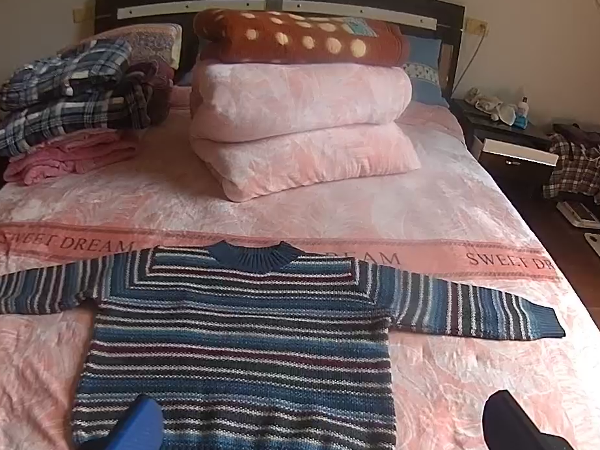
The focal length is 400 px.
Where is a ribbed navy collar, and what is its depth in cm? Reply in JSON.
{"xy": [269, 258], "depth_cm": 81.5}
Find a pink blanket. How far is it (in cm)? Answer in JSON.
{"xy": [81, 152], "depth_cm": 106.5}
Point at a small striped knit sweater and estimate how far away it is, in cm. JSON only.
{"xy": [258, 352], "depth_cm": 63.1}
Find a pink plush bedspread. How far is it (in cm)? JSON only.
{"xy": [436, 214], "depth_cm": 105.2}
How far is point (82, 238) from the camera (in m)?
0.82
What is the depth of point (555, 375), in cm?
65.2
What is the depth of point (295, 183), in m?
1.03
